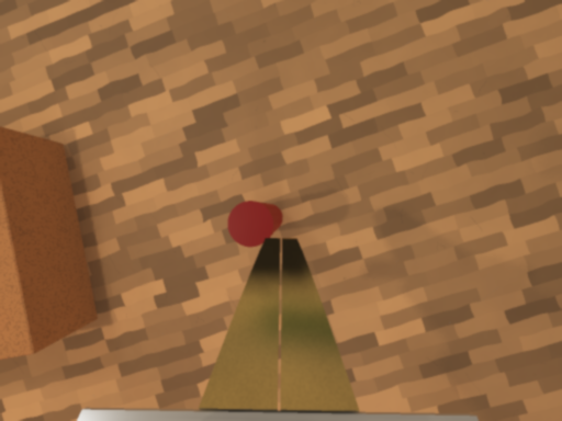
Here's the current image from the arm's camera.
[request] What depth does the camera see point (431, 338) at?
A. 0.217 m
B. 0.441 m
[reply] A
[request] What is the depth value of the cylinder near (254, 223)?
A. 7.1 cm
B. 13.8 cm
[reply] B
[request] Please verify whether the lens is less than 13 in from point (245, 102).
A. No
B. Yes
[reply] B
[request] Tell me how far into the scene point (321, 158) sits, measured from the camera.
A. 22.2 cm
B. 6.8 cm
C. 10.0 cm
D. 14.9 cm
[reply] A
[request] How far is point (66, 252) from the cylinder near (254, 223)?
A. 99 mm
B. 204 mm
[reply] B
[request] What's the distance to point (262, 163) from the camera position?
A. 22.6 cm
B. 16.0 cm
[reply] A
